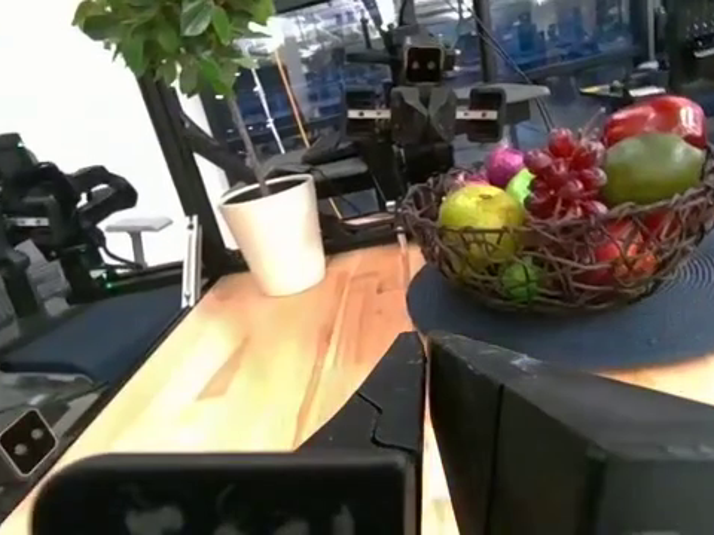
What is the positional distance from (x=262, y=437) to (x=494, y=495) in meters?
0.347

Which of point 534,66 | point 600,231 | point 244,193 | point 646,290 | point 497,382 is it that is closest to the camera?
point 497,382

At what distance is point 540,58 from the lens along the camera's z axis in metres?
3.368

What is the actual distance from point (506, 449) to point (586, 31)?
12.928 ft

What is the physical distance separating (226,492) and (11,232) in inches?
31.01

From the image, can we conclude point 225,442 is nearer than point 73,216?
Yes

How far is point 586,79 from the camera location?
336.6cm

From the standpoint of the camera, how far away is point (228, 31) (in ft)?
1.606

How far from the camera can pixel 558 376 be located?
2.64 inches

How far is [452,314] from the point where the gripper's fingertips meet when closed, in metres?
0.377

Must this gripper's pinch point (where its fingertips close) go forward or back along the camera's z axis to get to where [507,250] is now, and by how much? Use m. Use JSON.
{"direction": "forward", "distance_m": 0.272}

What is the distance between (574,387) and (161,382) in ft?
1.682

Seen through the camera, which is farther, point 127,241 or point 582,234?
point 127,241

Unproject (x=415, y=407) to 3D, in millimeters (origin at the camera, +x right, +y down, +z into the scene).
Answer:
(8, 20, 67)

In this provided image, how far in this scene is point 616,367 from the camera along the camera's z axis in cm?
35.1

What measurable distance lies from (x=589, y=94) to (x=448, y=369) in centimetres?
292.5

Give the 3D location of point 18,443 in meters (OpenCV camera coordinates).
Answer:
(-0.279, 0.146, 0.407)

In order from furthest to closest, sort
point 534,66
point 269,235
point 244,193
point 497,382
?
point 534,66 → point 244,193 → point 269,235 → point 497,382

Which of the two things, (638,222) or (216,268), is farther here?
(216,268)

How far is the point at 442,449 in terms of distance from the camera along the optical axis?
93mm

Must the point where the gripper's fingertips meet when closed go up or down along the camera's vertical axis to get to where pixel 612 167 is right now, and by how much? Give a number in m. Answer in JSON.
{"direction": "up", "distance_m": 0.098}

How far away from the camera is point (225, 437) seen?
39.6 centimetres

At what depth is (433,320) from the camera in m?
0.477

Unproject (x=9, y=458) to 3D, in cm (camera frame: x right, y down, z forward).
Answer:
(-27.6, 15.2, 39.2)

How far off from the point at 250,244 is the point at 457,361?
1.834 ft

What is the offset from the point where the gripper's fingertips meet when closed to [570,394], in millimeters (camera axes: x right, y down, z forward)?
(11, -3, -51)

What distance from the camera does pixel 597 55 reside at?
3301 millimetres
